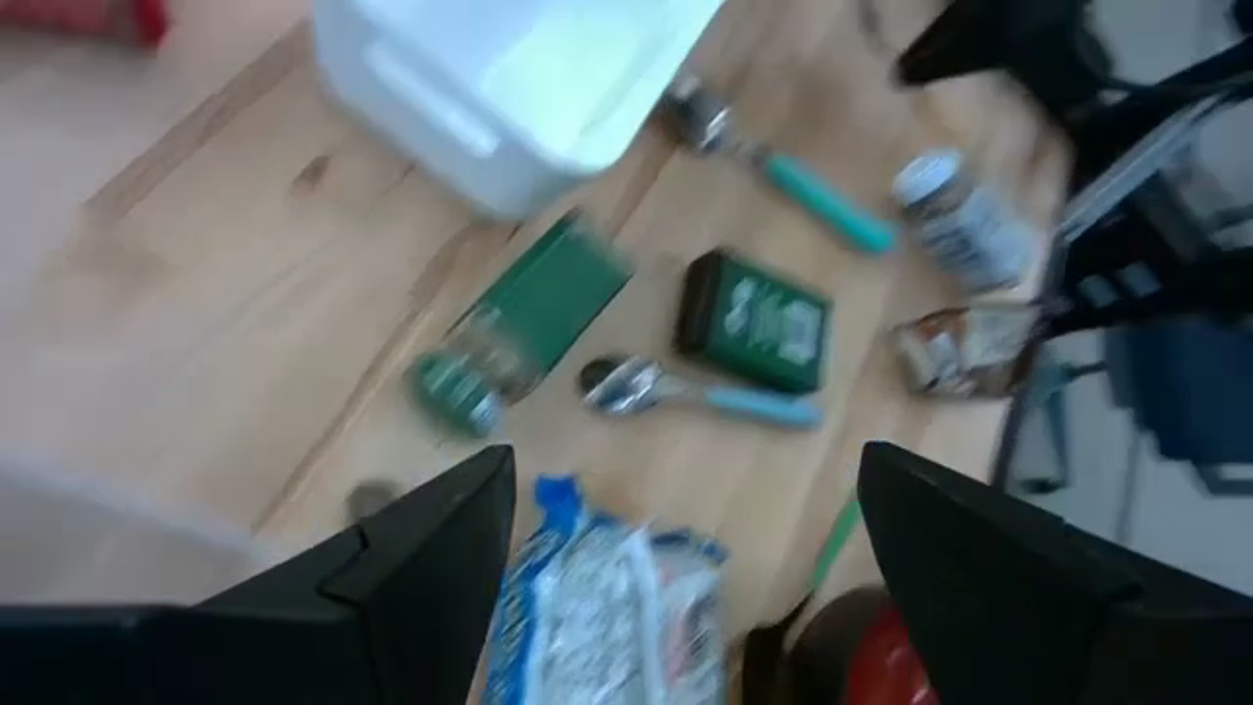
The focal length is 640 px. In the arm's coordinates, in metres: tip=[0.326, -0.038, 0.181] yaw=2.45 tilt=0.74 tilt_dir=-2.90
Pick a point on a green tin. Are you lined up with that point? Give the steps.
Green tin: at (758, 318)
Spot straight below the gripper: (445, 487)
Error right in the image: about 0.152 m
Error up in the image: about 0.089 m
Image right, in the arm's axes = (cos(yaw), sin(yaw)) = (cos(2.45), sin(2.45)) = (-0.770, 0.638)
Image up, in the arm's axes = (-sin(yaw), cos(yaw)) = (-0.638, -0.770)
Move = error right * image right + error up * image up = 0.152 * (-0.770, 0.638) + 0.089 * (-0.638, -0.770) = (-0.174, 0.028) m
Goal = tip + move = (0.326, -0.038) + (-0.174, 0.028) = (0.152, -0.010) m
Distance to move = sqrt((-0.174)^2 + 0.028^2) = 0.176 m
Lined up (within 0.02 m)? 0.176 >= 0.02, so no
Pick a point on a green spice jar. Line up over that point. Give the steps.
Green spice jar: at (513, 331)
Spot straight below the gripper: (445, 487)
Error right in the image: about 0.015 m
Error up in the image: about 0.062 m
Image right, in the arm's axes = (cos(yaw), sin(yaw)) = (cos(2.45), sin(2.45)) = (-0.770, 0.638)
Image up, in the arm's axes = (-sin(yaw), cos(yaw)) = (-0.638, -0.770)
Move = error right * image right + error up * image up = 0.015 * (-0.770, 0.638) + 0.062 * (-0.638, -0.770) = (-0.051, -0.038) m
Goal = tip + move = (0.326, -0.038) + (-0.051, -0.038) = (0.275, -0.076) m
Distance to move = sqrt((-0.051)^2 + (-0.038)^2) = 0.064 m
Lined up to begin with (within 0.02 m)? 0.064 >= 0.02, so no
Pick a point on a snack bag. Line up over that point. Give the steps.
Snack bag: at (609, 608)
Spot straight below the gripper: (445, 487)
Error right in the image: about 0.054 m
Error up in the image: about -0.046 m
Image right, in the arm's axes = (cos(yaw), sin(yaw)) = (cos(2.45), sin(2.45)) = (-0.770, 0.638)
Image up, in the arm's axes = (-sin(yaw), cos(yaw)) = (-0.638, -0.770)
Move = error right * image right + error up * image up = 0.054 * (-0.770, 0.638) + (-0.046) * (-0.638, -0.770) = (-0.012, 0.070) m
Goal = tip + move = (0.326, -0.038) + (-0.012, 0.070) = (0.314, 0.032) m
Distance to move = sqrt((-0.012)^2 + 0.070^2) = 0.071 m
Lined up to begin with (within 0.02 m)? 0.071 >= 0.02, so no
